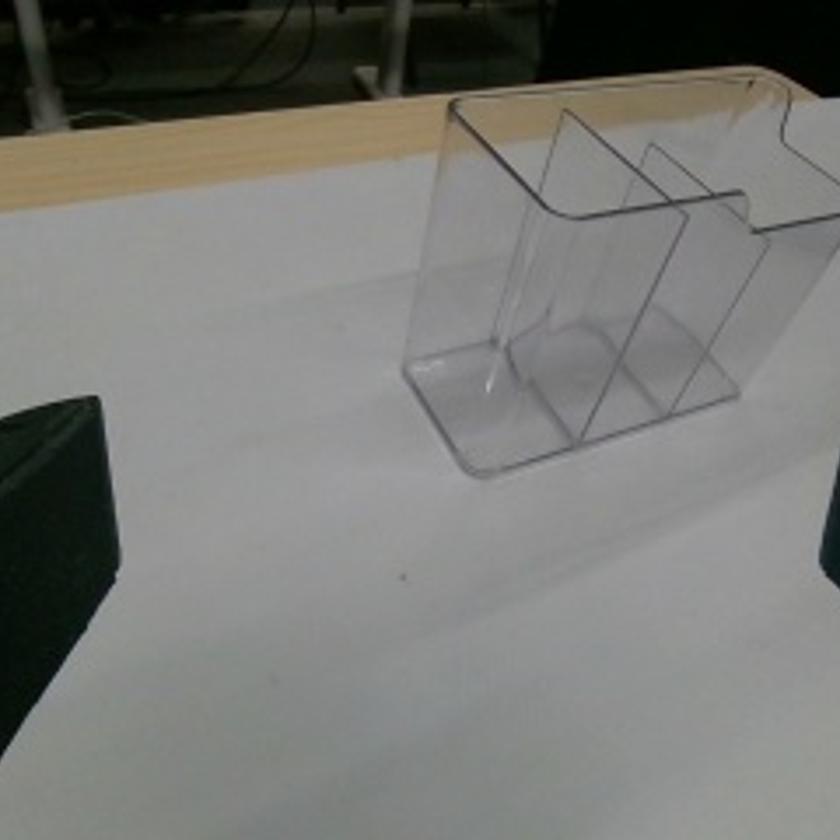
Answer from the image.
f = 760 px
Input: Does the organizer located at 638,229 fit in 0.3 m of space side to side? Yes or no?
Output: yes
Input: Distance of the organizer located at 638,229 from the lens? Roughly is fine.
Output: ~0.19 m
